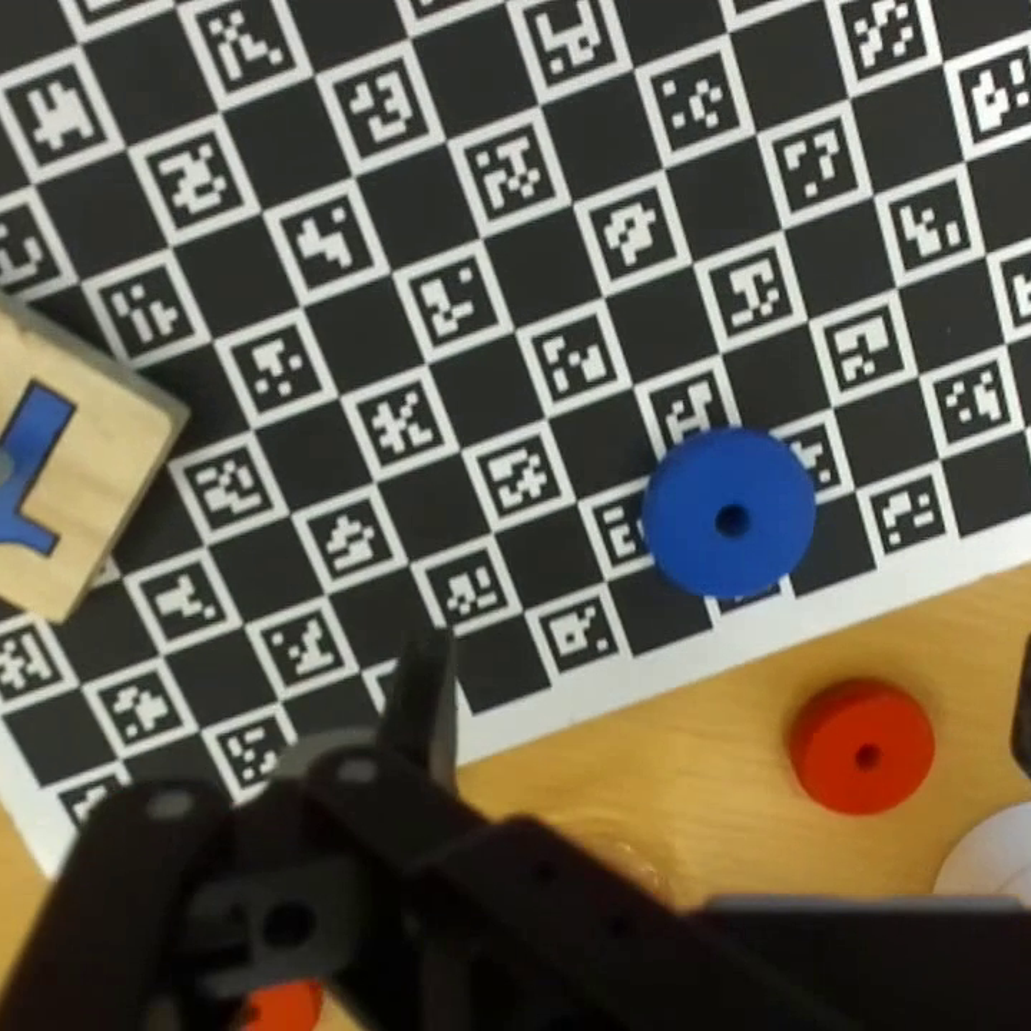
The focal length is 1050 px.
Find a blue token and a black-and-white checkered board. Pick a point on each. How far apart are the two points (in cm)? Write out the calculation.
Blue token: pixel (732, 506), depth ≈ 23.2 cm
Black-and-white checkered board: pixel (490, 241), depth ≈ 21.7 cm
Gap in the image plane ≈ 7.6 cm
Depth gap = 23.2 − 21.7 = 1.5 cm
Straight-line distance = √(gap in the image plane² + depth gap²) = √(7.6² + 1.5²) = 7.7 cm
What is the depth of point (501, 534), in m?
0.235
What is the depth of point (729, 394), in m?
0.230
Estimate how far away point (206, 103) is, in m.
0.207
